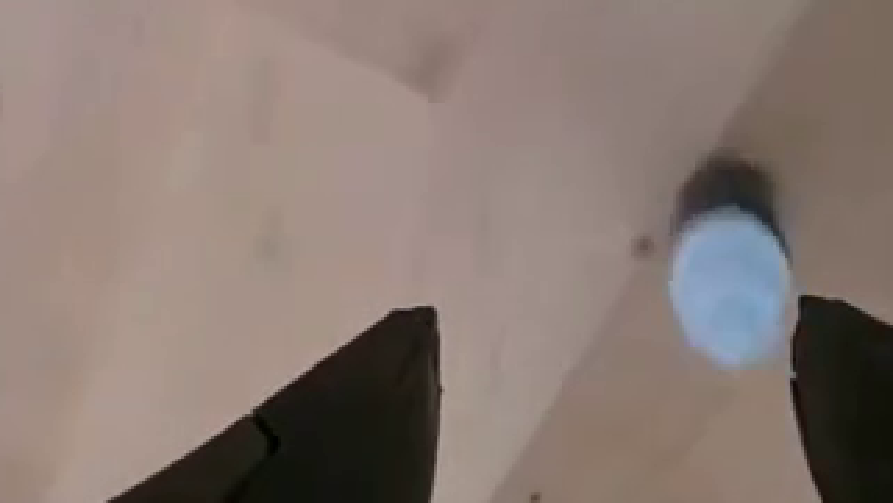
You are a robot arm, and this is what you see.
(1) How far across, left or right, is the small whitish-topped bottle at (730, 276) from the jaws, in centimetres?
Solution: right 2.2 centimetres
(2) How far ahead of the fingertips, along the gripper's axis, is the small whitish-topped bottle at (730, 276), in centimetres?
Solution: 3.1 centimetres
